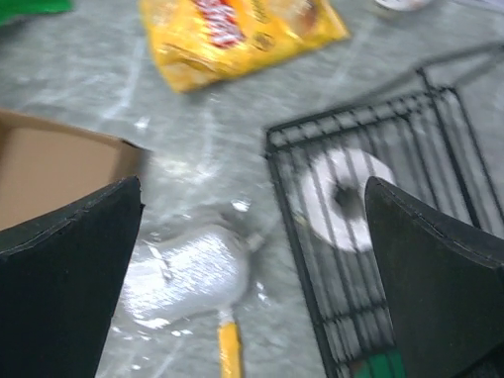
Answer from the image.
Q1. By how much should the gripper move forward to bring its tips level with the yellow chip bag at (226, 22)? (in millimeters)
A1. approx. 361mm

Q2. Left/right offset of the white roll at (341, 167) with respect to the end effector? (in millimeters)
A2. right 80mm

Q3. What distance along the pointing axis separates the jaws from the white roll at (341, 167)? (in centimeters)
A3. approx. 14.9cm

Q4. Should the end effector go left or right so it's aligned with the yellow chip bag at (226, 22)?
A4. left

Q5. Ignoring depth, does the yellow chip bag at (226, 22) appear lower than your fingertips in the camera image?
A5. no

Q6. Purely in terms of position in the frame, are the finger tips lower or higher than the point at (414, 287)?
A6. higher

